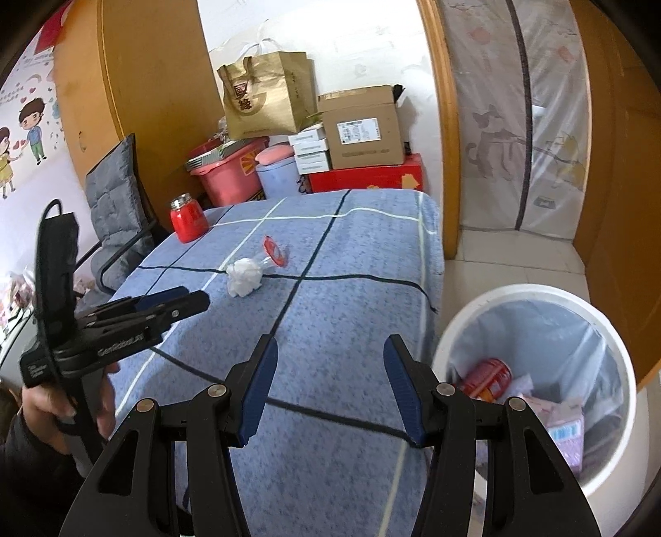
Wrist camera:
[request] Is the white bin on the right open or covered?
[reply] Open
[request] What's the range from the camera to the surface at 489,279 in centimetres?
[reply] 93.6 cm
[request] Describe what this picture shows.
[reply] A black gripper faces a table covered in a blue striped cloth, with boxes and containers at the far end, a lined waste bin on the right and a hand holding another gripper device on the left.
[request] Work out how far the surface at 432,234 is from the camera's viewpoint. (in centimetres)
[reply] 37.8 cm
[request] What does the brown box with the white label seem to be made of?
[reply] Cardboard
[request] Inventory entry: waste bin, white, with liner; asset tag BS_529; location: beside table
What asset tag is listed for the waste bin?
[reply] The asset tag listed is BS_529.
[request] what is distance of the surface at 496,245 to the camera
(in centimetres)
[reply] 107.1 cm
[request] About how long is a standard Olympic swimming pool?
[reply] An Olympic swimming pool is 50 metres long.
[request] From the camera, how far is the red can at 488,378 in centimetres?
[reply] 22.6 cm
